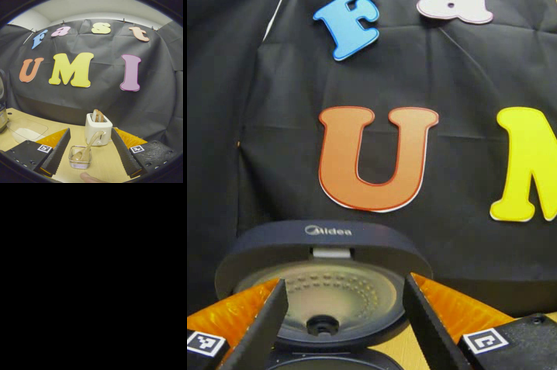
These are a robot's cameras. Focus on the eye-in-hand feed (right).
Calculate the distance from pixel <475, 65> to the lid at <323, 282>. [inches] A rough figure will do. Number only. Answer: 23
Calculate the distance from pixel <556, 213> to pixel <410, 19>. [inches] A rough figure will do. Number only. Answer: 26
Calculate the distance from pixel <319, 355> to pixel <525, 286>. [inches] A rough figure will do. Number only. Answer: 19
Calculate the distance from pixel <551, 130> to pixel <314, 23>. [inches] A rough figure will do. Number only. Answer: 30
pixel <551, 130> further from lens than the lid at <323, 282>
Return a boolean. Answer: True
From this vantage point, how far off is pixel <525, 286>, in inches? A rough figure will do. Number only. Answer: 18
